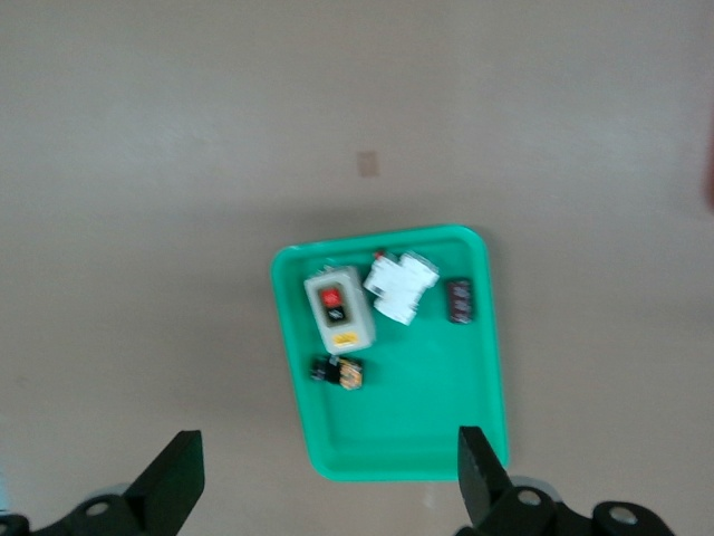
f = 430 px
The point at (570, 22) is at a depth of 437 millimeters.
Seen from the camera, the point at (427, 37) lies at a depth of 468 millimeters.
In this photo, of the point at (652, 59) and the point at (422, 514), the more distant one is the point at (422, 514).
The straight-line distance between the point at (216, 38) and the point at (570, 22) is 396 millimeters.
Seen from the camera, the point at (216, 38) lies at a depth of 515 millimeters.
Between the point at (461, 76) and the point at (115, 324), the lens is nearest to the point at (461, 76).
The actual distance between the point at (652, 59) and the point at (427, 37) is close to 227 millimeters.
The point at (115, 324) and the point at (461, 76) are 590 millimeters apart.
